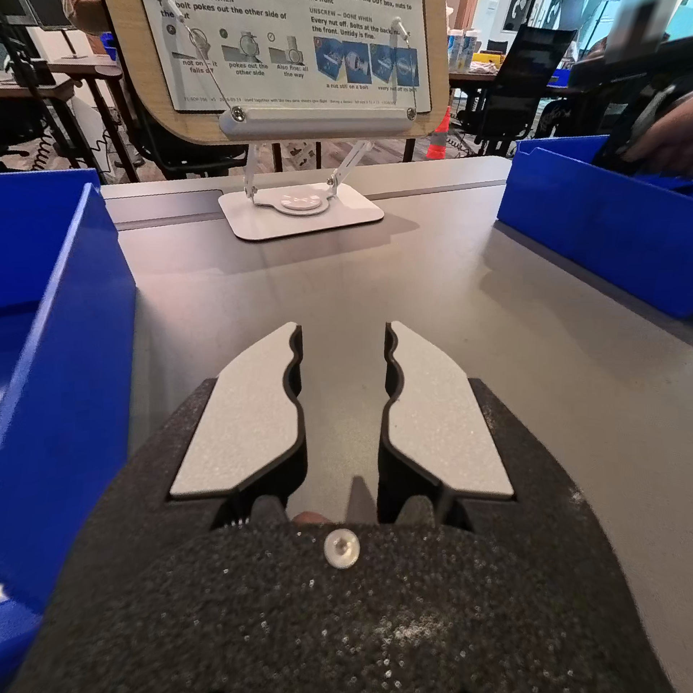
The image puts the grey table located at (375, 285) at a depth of 32.4cm.
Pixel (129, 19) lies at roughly 23.4cm from the camera.
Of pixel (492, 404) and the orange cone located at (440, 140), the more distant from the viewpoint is the orange cone located at (440, 140).
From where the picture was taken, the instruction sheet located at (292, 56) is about 28.3cm away.
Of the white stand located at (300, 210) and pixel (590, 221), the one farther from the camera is the white stand located at (300, 210).
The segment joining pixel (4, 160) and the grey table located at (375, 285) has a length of 316.2cm.
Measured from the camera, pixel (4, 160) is 200.4cm away.
